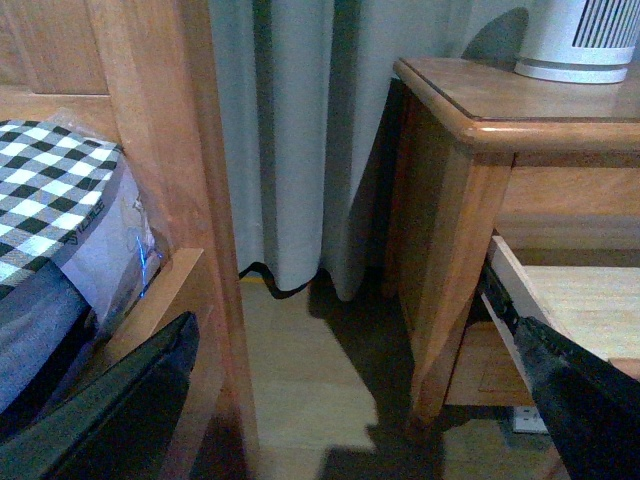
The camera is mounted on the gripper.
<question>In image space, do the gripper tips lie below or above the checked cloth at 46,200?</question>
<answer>below</answer>
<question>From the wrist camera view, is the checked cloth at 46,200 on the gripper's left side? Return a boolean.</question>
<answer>true</answer>
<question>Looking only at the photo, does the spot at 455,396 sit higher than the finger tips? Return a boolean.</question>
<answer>false</answer>
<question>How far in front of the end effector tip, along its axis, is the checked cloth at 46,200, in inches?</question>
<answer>5 in</answer>
